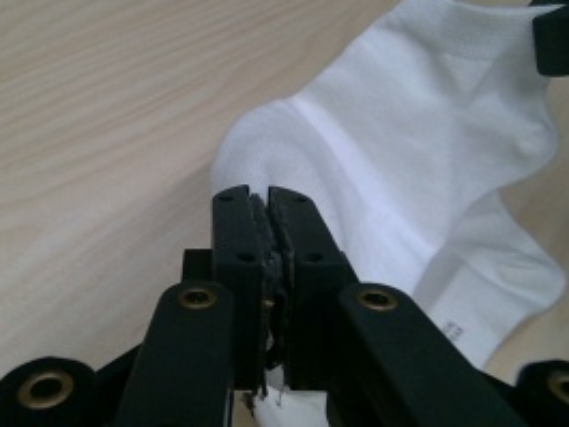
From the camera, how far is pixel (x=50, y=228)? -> 17.8 centimeters
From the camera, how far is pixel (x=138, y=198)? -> 19.8 centimeters
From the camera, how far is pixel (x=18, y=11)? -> 23.7 centimeters
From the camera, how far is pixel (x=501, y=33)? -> 16.7 centimeters
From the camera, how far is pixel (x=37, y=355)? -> 15.2 centimeters
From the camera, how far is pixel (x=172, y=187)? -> 20.7 centimeters
